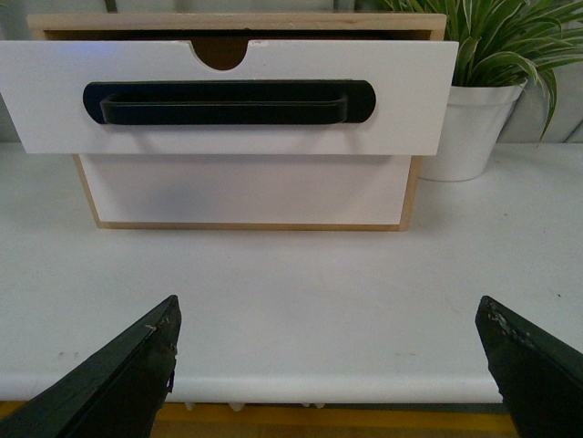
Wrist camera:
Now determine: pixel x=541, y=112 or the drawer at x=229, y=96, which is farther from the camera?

pixel x=541, y=112

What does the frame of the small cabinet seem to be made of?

Light-coloured wood

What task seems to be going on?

The gripper seems to be opening or closing a drawer in a small cabinet.

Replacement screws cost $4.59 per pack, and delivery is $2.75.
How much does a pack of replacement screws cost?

$4.59

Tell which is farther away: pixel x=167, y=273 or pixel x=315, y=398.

pixel x=167, y=273

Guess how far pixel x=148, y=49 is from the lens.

25.6 centimetres

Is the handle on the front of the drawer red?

No, it's black.

